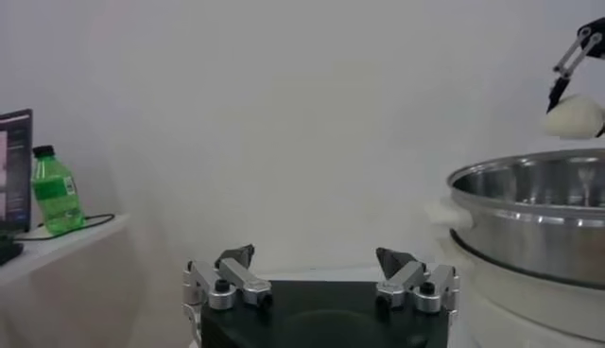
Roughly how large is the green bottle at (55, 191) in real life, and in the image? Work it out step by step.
Real size ≈ 17.0 cm
Edges: (42, 146), (66, 230)
Apparent size = √((66 - 42)² + (230 - 146)²) = 87 px
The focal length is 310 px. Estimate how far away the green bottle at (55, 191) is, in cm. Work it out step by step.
Distance from the camera = focal length · real size / apparent size = 310 · 17.0 / 87 = 60.6 cm
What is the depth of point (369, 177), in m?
0.66
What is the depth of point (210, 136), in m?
0.71
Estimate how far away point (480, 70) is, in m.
0.57
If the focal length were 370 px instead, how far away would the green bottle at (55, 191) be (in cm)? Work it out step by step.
Distance from the camera = focal length · real size / apparent size = 370 · 17.0 / 87 = 72.3 cm
